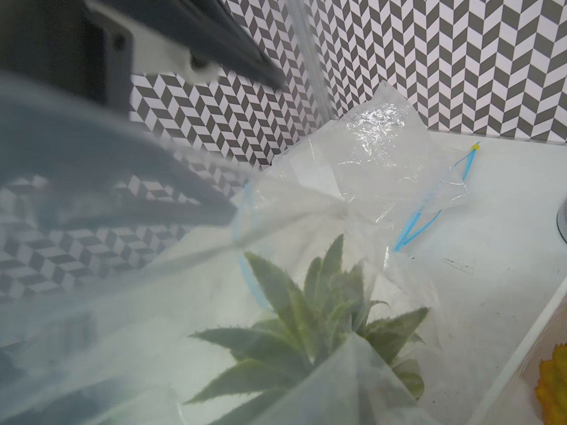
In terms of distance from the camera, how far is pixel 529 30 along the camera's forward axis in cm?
33.8

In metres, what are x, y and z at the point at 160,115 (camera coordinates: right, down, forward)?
(-0.246, -0.183, 0.554)

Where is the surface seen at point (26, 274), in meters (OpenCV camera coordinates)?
(-0.481, 0.111, 0.541)

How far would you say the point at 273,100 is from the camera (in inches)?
27.40

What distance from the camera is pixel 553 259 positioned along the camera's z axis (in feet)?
0.796

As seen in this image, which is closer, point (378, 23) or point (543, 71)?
point (543, 71)

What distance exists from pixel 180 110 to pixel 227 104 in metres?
0.108

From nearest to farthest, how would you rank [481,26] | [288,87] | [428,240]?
[428,240] → [481,26] → [288,87]

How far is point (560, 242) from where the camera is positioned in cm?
25.1

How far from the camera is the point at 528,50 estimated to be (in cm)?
34.9

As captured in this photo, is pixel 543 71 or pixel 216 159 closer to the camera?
pixel 543 71

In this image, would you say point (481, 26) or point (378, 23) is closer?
point (481, 26)

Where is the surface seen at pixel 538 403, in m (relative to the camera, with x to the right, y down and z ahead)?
(0.200, 0.141, 0.171)

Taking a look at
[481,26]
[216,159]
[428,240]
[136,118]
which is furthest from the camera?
[216,159]

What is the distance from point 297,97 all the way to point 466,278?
625 millimetres

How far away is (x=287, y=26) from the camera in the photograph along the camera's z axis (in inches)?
25.63

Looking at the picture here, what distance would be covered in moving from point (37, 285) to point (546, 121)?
95.8cm

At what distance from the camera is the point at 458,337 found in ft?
0.760

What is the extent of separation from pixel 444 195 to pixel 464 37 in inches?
11.17

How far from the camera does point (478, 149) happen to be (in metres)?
0.379

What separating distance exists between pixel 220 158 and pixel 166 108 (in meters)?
0.144

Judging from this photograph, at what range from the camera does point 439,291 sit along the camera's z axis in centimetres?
27.0

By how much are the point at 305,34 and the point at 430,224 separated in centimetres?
57.7
